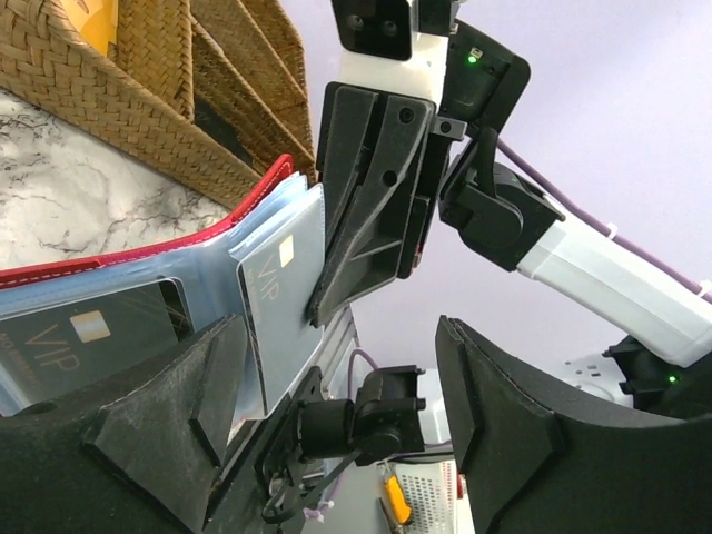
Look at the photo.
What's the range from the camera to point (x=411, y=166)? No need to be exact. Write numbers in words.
Nine inches.
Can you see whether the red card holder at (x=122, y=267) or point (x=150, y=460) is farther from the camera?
The red card holder at (x=122, y=267).
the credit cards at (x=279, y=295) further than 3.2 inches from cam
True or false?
True.
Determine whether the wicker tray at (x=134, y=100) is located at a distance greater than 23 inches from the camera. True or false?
False.
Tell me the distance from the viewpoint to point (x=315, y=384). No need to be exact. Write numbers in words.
Twenty-two inches.
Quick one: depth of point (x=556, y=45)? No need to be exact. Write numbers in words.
Twenty-three inches.
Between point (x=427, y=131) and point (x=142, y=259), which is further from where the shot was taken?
Point (x=427, y=131).
